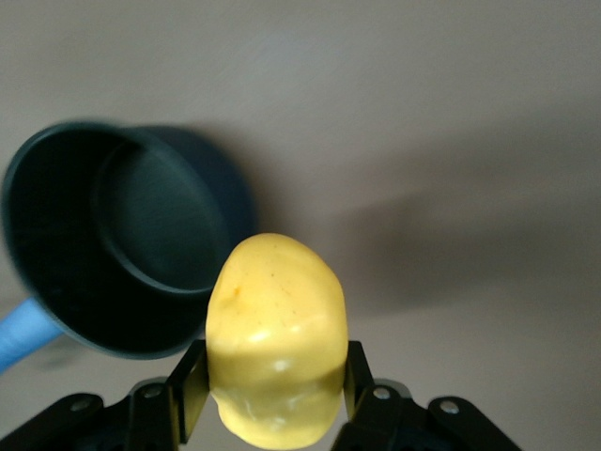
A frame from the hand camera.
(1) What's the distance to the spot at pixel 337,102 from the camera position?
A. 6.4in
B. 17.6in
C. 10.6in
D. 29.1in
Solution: C
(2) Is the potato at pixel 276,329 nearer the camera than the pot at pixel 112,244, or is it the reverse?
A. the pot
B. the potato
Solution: B
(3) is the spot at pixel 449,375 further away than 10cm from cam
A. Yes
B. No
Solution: A
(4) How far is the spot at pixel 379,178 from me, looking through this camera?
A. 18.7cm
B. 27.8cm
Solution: B
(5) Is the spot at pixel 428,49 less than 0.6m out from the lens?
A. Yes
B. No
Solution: A
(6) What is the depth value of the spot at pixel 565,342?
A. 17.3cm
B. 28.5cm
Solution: B
